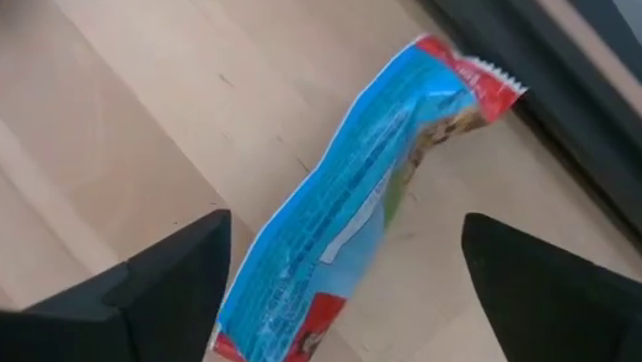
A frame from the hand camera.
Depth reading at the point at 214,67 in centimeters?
14.5 centimetres
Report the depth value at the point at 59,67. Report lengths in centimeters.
15.0 centimetres
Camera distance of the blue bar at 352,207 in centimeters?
12.0 centimetres
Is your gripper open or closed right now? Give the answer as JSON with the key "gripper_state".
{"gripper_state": "open"}
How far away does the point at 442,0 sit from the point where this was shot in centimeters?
12.9 centimetres
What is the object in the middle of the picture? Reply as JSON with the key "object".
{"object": "long, narrow blue and red packet, like a wrapped snack bar"}
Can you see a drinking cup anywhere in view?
No, there's no cup.
